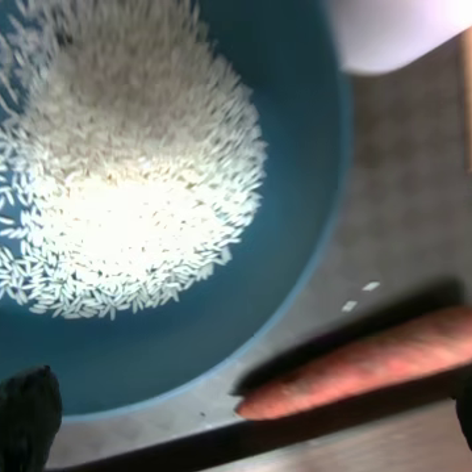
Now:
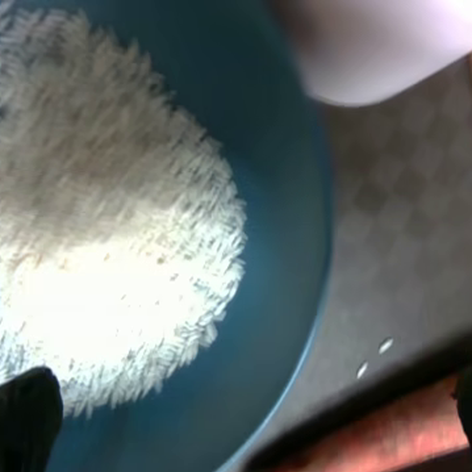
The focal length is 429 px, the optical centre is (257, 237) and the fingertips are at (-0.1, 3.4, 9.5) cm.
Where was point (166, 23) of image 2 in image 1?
out of view
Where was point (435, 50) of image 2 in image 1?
[437, 24]
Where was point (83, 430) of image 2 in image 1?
[106, 329]
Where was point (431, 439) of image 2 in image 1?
[405, 364]
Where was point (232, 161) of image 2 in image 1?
[259, 106]
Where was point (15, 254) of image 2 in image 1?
[64, 166]
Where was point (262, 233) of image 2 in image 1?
[280, 171]
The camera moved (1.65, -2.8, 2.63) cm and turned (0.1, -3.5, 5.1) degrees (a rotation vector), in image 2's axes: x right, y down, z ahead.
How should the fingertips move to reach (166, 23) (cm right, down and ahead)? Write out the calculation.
Same point in image 1: out of view, so can't triangulate
Depth: about 13.7 cm
Right of the camera = (x - centre x) * depth / focal length = (166 - 257) * 13.7 / 429 = -2.9 cm
Down from the camera = (y - centre y) * depth / focal length = (23 - 237) * 13.7 / 429 = -6.8 cm
From the fingertips = (right, down, depth) - fingertips = (-2.9, -6.8, 13.7) - (-0.1, 3.4, 9.5) = (-2.8, -10.2, 4.2) cm
Between the fingers? no
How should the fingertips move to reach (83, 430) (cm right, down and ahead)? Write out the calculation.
Same point in image 1: (106, 329)
Lens distortion: small
Without the rotation = (106, 329) rotated by (-0.1, 3.5, -5.1) degrees = (143, 340)
Shift in y = 340 - 430 = -90 px
Pixels from centre = 340 - 237 = 103 px
Depth = (focal length * move down - pixels from centre * move ahead) / shift = (429 * (-2.8) - 103 * 2.63) / (-90) = (-1201.2 - 270.89) / (-90) = -1472.09 / (-90) = 16.4 cm
Right of the camera = (x - centre x) * depth / focal length = (83 - 257) * 16.4 / 429 = -6.7 cm
Down from the camera = (y - centre y) * depth / focal length = (430 - 237) * 16.4 / 429 = 7.4 cm
From the fingertips = (right, down, depth) - fingertips = (-6.7, 7.4, 16.4) - (-0.1, 3.4, 9.5) = (-6.6, 4.0, 6.9) cm
Between the fingers? no
